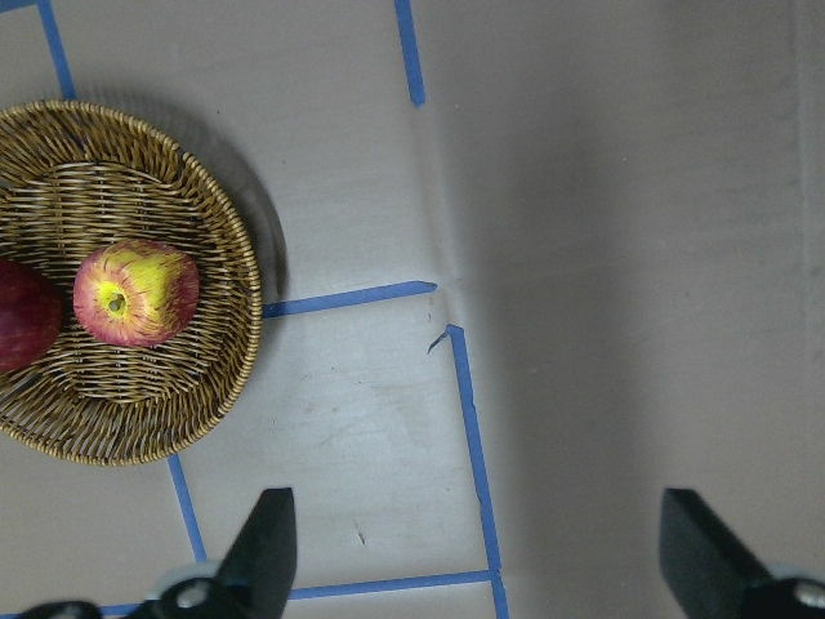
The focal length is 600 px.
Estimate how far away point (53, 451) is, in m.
0.428
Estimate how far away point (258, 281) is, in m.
0.392
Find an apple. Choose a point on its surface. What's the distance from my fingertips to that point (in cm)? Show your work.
Where the fingertips would meet: pixel (466, 455), depth ≈ 15.9 cm
Apple: pixel (135, 286), depth ≈ 36.1 cm
Ahead = object depth - fingertip depth = 36.1 - 15.9 = 20.2 cm
Right of the fingertips ≈ -18.4 cm
Down from the fingertips ≈ -5.2 cm
Straight-line distance = √(ahead² + right² + down²) = √(20.2² + (-18.4)² + (-5.2)²) = 27.8 cm
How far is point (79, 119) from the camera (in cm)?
38.0
